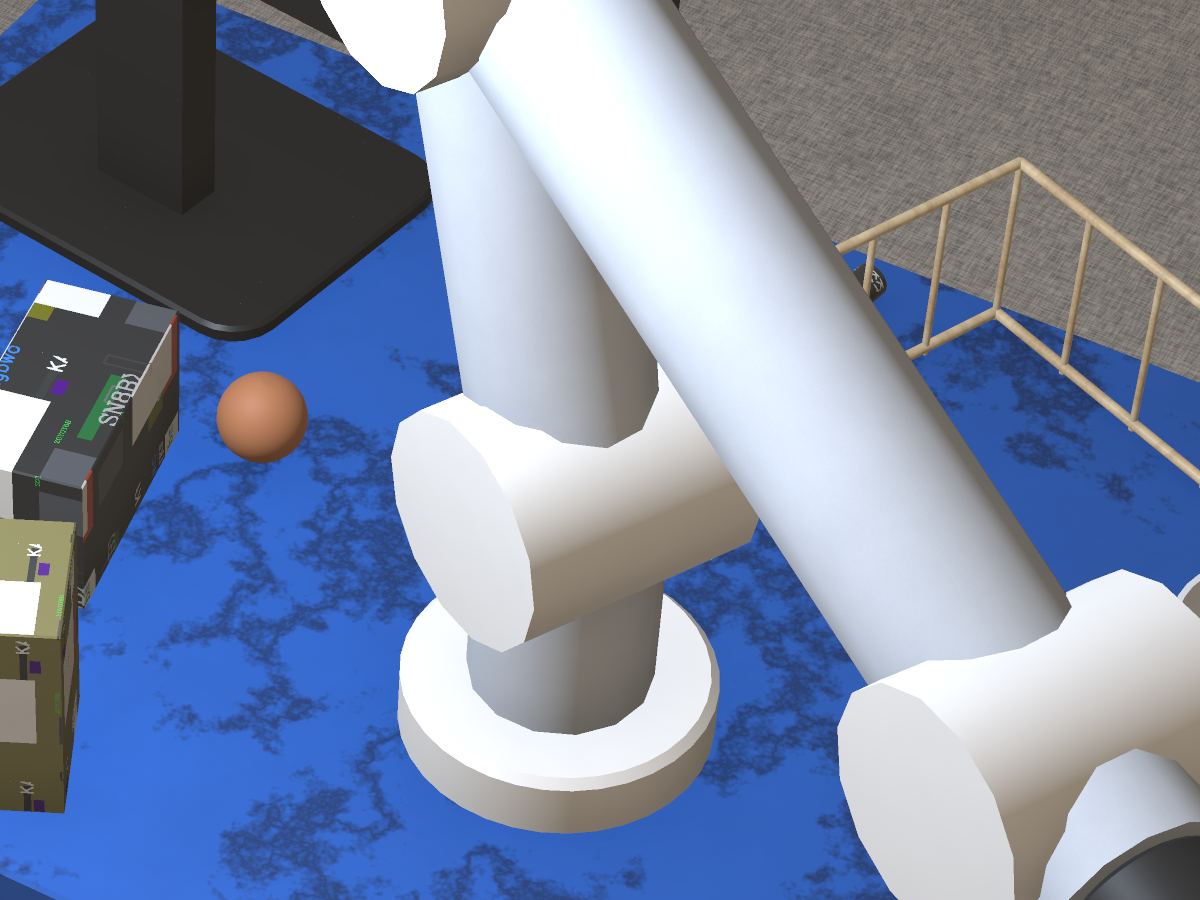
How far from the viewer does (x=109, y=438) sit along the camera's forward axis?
198.8 cm

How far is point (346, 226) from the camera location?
7.240 feet

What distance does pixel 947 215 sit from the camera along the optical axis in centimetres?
211.9

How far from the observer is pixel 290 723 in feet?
6.468

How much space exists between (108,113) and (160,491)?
225mm

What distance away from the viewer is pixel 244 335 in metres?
2.150

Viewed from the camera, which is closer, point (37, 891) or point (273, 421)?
point (37, 891)

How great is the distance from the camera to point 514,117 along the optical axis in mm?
1735

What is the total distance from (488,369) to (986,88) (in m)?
1.596

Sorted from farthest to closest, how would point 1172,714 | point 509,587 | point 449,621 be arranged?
point 449,621 → point 509,587 → point 1172,714

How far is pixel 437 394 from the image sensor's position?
84.08 inches

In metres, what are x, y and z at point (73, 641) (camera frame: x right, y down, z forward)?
(-0.227, 0.083, 1.921)

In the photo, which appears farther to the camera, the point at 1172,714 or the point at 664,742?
the point at 664,742

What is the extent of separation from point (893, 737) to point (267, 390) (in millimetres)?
502

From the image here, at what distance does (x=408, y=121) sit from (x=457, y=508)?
477 mm

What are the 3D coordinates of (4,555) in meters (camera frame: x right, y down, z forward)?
(-0.252, 0.045, 1.882)

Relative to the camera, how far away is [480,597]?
186.4cm

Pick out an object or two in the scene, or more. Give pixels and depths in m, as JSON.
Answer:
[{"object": "box", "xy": [87, 415], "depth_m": 1.997}]
